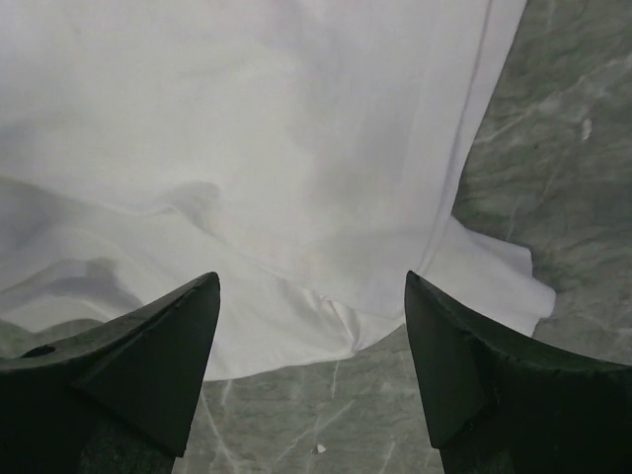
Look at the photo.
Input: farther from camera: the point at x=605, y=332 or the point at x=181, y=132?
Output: the point at x=181, y=132
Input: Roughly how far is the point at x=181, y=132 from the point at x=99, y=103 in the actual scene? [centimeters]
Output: 6.4 centimetres
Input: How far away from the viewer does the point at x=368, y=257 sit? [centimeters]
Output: 22.7 centimetres
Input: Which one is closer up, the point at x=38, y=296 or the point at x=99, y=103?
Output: the point at x=99, y=103
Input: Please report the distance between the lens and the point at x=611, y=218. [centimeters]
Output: 18.4 centimetres
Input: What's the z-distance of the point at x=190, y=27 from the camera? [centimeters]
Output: 21.8 centimetres
